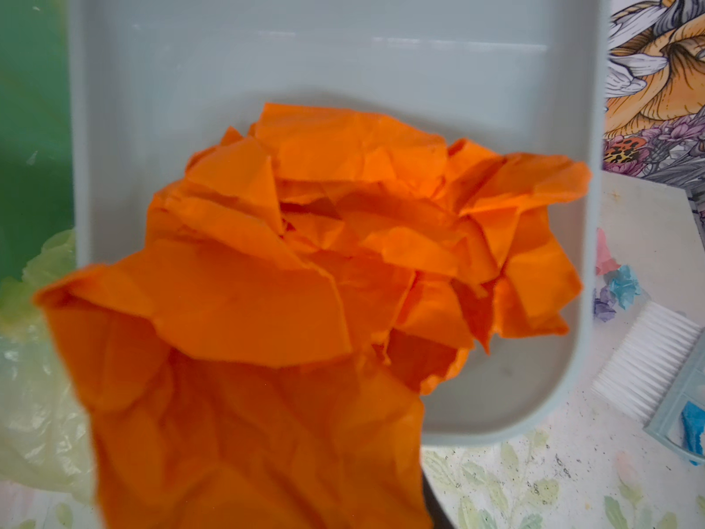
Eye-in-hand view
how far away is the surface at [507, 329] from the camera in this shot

8.3cm

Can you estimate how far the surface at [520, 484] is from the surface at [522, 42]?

49.0cm

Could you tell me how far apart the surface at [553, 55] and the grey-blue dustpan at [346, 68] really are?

6.5cm

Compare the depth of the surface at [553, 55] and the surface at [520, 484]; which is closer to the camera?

the surface at [553, 55]

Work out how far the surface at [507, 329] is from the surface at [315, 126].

7.3cm

